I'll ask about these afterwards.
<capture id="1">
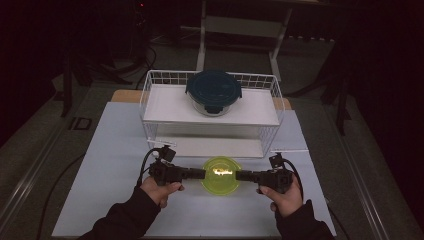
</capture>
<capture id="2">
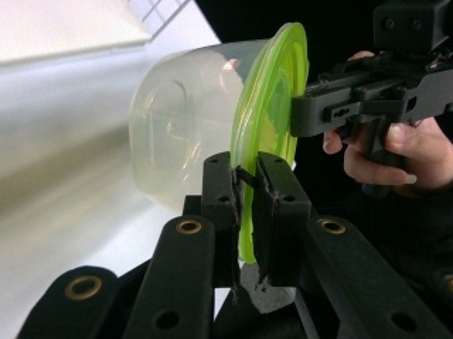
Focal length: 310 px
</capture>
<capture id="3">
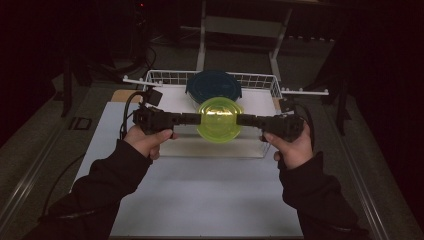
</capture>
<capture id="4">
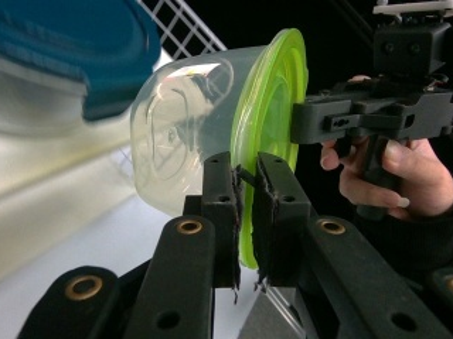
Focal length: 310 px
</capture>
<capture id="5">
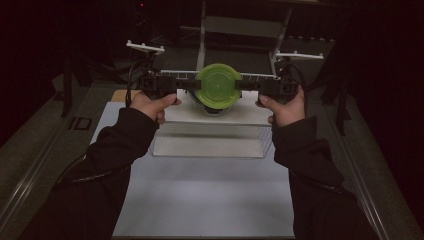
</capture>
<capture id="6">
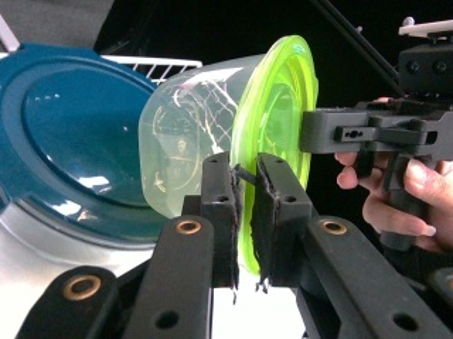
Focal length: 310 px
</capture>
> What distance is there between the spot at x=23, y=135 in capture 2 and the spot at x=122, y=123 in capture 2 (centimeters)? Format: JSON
{"value_cm": 8.6}
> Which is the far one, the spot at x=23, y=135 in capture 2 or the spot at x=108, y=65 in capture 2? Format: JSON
{"value": "spot at x=108, y=65 in capture 2"}
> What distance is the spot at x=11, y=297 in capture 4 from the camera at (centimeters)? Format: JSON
{"value_cm": 28.9}
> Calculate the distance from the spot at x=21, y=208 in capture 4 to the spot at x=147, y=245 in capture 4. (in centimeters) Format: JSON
{"value_cm": 16.4}
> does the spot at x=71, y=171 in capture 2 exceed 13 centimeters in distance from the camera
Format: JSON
{"value": true}
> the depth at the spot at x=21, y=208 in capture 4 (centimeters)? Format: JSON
{"value_cm": 32.8}
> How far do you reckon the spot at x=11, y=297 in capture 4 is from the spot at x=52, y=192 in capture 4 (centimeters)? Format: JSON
{"value_cm": 12.2}
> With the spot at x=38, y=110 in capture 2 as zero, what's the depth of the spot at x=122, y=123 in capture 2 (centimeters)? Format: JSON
{"value_cm": 5.6}
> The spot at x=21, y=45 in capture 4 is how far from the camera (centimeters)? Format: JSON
{"value_cm": 12.2}
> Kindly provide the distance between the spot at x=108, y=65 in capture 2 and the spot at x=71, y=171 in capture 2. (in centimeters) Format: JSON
{"value_cm": 12.2}
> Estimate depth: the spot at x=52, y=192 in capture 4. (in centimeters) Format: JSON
{"value_cm": 36.2}
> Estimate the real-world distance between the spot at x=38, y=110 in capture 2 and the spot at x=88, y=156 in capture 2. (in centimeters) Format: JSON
{"value_cm": 4.7}
